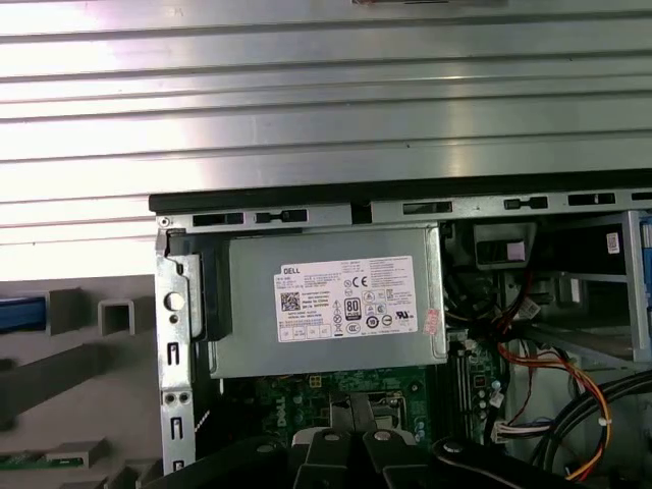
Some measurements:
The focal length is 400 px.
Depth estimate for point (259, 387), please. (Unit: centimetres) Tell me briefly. Looking through the camera, point (259, 387) is about 35.6cm away.
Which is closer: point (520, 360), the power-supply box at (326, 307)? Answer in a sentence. Between point (520, 360) and the power-supply box at (326, 307), the one more in the foreground is the power-supply box at (326, 307).
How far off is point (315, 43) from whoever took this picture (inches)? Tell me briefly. The range from the camera to point (315, 43) is 15.2in.
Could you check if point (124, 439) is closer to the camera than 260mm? no
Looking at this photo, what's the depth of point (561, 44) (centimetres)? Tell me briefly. Point (561, 44) has a depth from the camera of 39.3cm.
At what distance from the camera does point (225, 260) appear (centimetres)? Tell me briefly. From the lens, point (225, 260) is about 21.9cm away.
